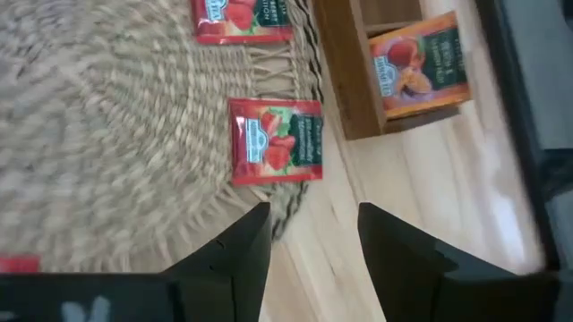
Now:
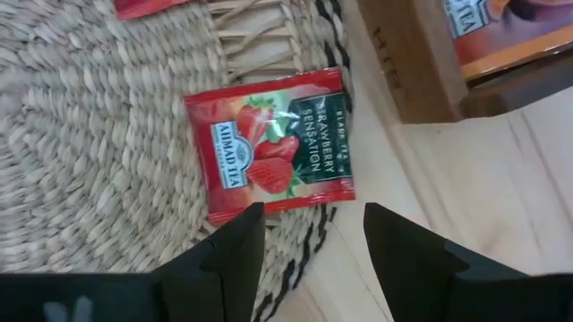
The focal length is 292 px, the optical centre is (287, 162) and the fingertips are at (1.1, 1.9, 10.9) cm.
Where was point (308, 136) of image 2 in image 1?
[300, 137]
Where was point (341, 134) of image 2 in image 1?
[318, 139]
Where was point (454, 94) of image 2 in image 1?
[380, 122]
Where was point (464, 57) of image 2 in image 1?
[384, 107]
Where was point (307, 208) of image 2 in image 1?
[292, 183]
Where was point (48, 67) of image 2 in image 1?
[132, 57]
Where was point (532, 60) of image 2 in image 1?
[410, 115]
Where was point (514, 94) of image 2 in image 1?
[406, 125]
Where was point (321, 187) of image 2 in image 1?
[303, 170]
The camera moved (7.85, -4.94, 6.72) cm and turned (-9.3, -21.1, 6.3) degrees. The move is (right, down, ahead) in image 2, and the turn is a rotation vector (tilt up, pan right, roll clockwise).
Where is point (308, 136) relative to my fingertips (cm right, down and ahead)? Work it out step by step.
Same point in image 1: (300, 137)
Lens distortion: small
Corrected for the turn = (300, 137) rotated by (9.3, 21.1, -6.3) degrees = (411, 75)
Disparity in x = 411 - 308 = 103 px
Pixels from centre = 411 - 287 = 124 px
Depth = (focal length * move right - pixels from centre * move ahead) / disparity = (292 * 7.85 - 124 * 6.72) / 103 = (2292.2 - 833.28) / 103 = 1458.92 / 103 = 14.2 cm
Right of the camera = (x - centre x) * depth / focal length = (308 - 287) * 14.2 / 292 = 1.0 cm
Down from the camera = (y - centre y) * depth / focal length = (136 - 162) * 14.2 / 292 = -1.3 cm
Offset = (right, down, depth) - fingertips = (1.0, -1.3, 14.2) - (1.1, 1.9, 10.9) = (-0.1, -3.2, 3.3) cm
Between the fingers? no
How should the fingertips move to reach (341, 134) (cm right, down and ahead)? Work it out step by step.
Same point in image 1: (318, 139)
Lens distortion: small
Corrected for the turn = (318, 139) rotated by (9.3, 21.1, -6.3) degrees = (433, 74)
Disparity in x = 433 - 341 = 92 px
Pixels from centre = 433 - 287 = 146 px
Depth = (focal length * move right - pixels from centre * move ahead) / disparity = (292 * 7.85 - 146 * 6.72) / 92 = (2292.2 - 981.12) / 92 = 1311.08 / 92 = 14.3 cm
Right of the camera = (x - centre x) * depth / focal length = (341 - 287) * 14.3 / 292 = 2.6 cm
Down from the camera = (y - centre y) * depth / focal length = (134 - 162) * 14.3 / 292 = -1.4 cm
Offset = (right, down, depth) - fingertips = (2.6, -1.4, 14.3) - (1.1, 1.9, 10.9) = (1.5, -3.3, 3.4) cm
Between the fingers? no
